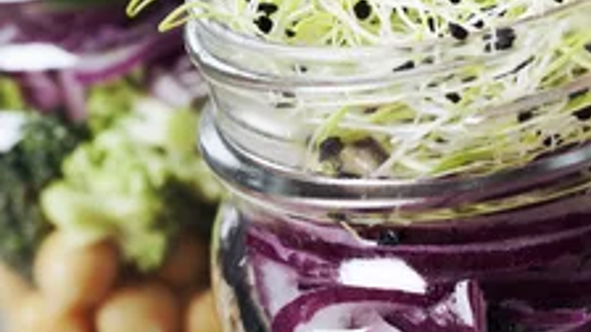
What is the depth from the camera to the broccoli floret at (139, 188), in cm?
60.6
